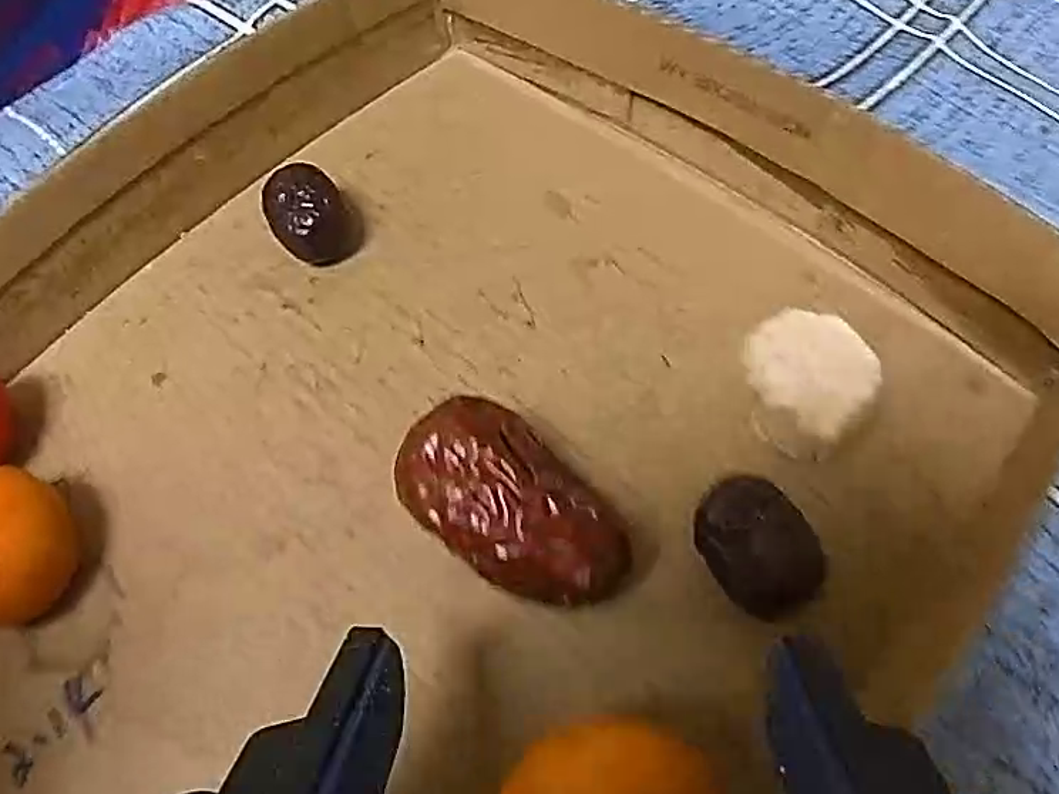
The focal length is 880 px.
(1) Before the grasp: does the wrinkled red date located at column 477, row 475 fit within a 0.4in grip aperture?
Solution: no
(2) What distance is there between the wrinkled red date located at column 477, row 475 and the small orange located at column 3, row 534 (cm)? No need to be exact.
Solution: Close to 9cm.
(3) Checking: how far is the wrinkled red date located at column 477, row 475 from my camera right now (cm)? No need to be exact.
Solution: Its depth is about 15cm.
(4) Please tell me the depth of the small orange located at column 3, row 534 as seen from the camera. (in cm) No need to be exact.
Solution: Close to 14cm.
